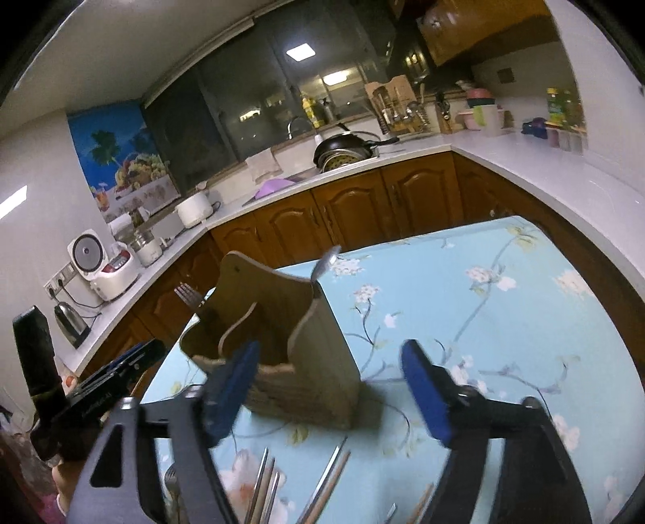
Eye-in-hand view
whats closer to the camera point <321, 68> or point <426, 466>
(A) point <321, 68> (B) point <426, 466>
B

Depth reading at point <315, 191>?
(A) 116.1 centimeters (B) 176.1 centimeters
A

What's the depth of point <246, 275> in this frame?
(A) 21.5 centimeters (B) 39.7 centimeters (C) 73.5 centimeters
A

